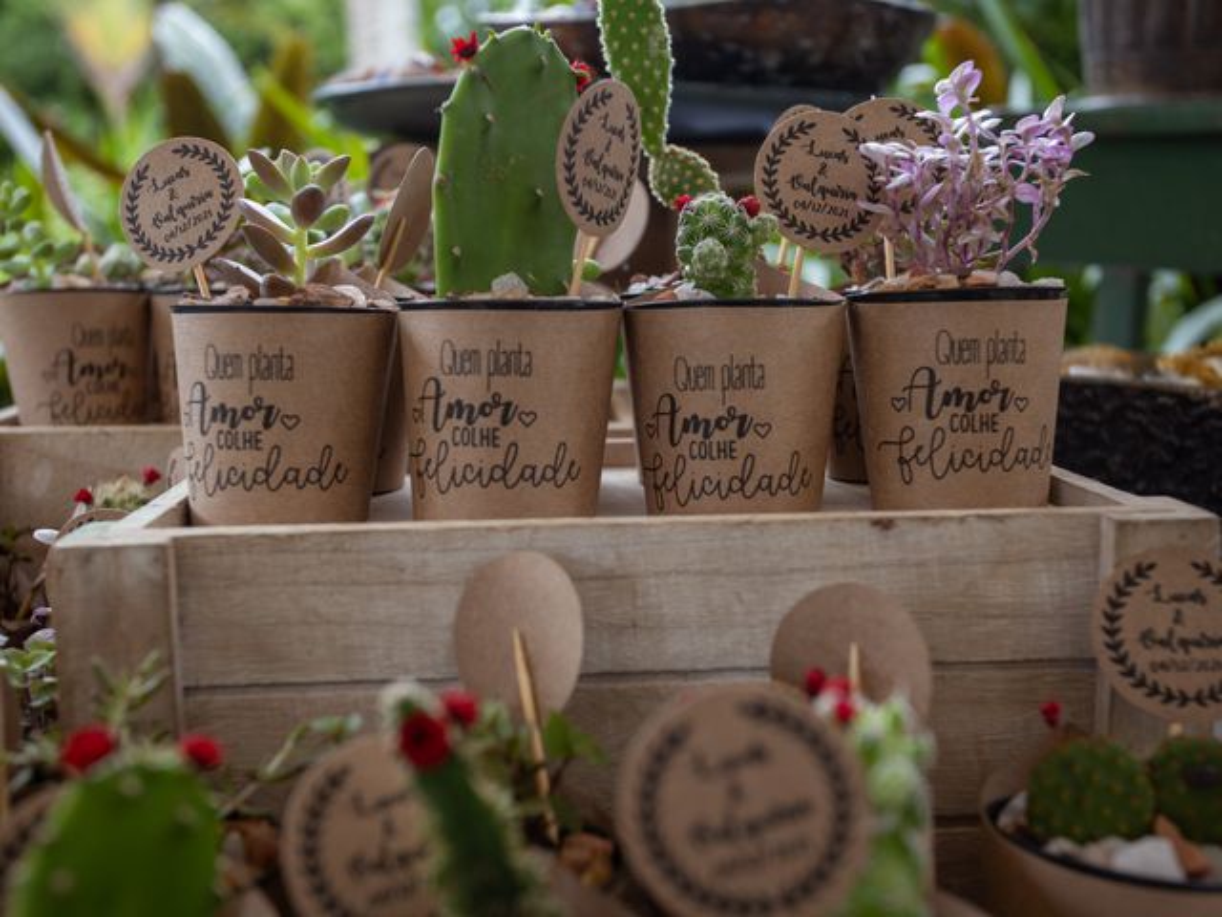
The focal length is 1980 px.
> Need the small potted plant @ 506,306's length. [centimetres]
13.8 centimetres
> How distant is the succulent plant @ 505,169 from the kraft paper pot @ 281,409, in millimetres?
100 millimetres
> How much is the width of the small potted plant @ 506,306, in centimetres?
6.1 centimetres
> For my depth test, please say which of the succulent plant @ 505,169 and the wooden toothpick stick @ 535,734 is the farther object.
the succulent plant
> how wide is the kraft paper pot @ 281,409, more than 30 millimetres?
yes
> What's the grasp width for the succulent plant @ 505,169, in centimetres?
3.5 centimetres
